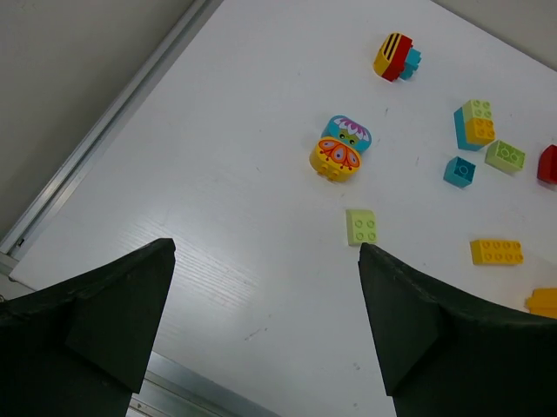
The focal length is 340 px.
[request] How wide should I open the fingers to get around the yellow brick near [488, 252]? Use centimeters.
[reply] 3.3 centimeters
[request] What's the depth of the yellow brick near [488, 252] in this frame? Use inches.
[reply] Looks like 17.8 inches.
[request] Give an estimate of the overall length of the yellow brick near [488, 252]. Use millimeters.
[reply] Roughly 68 millimeters at its longest.
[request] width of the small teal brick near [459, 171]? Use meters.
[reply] 0.040 meters, roughly.
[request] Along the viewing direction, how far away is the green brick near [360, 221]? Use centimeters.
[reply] I'd estimate 43.1 centimeters.
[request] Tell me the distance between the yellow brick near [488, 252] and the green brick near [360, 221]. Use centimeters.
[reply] Straight line: 18.3 centimeters.
